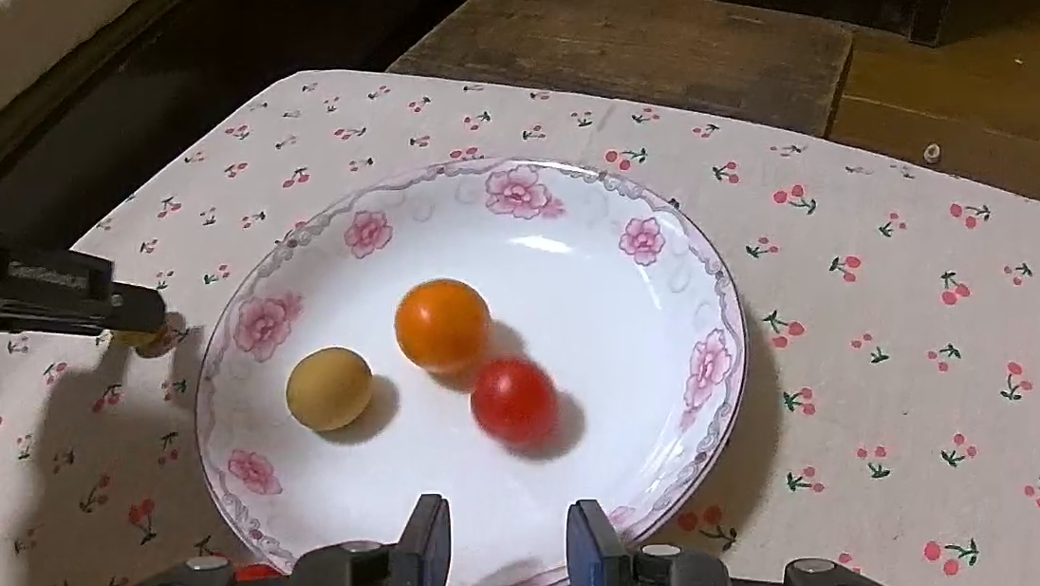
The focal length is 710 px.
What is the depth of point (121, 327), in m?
0.238
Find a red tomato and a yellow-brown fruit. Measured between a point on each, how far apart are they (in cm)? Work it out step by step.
Red tomato: pixel (514, 406), depth ≈ 21.3 cm
Yellow-brown fruit: pixel (329, 389), depth ≈ 23.1 cm
Offset across the image ≈ 6.1 cm
Depth offset = 23.1 − 21.3 = 1.8 cm
Distance = √(offset across the image² + depth offset²) = √(6.1² + 1.8²) = 6.4 cm
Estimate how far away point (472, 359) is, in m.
0.246
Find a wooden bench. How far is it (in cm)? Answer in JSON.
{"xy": [640, 33], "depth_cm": 41.2}
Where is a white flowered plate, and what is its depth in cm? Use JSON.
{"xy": [650, 242], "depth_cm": 25.3}
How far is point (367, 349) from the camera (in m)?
0.264
